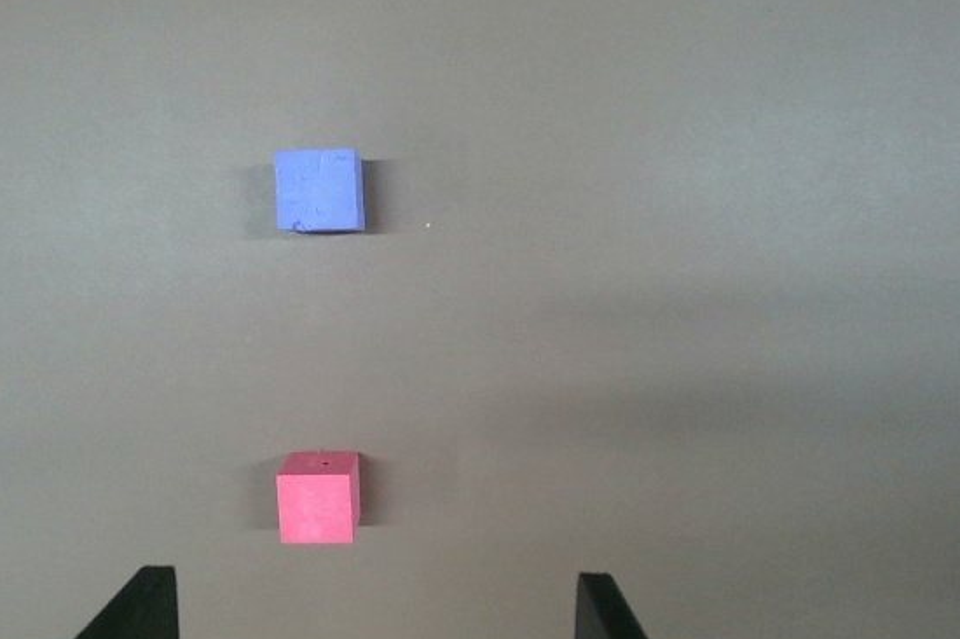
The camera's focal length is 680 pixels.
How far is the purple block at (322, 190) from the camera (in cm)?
50.6
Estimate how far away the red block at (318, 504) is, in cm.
57.3
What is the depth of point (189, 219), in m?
0.57
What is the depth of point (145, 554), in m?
0.62
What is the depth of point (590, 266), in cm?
57.2
